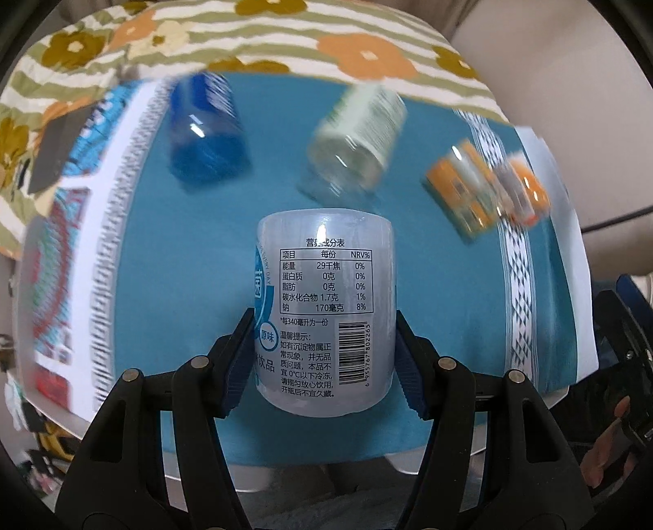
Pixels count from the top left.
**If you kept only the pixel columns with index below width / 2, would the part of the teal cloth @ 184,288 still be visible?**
yes

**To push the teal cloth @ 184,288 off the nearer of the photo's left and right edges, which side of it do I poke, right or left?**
right

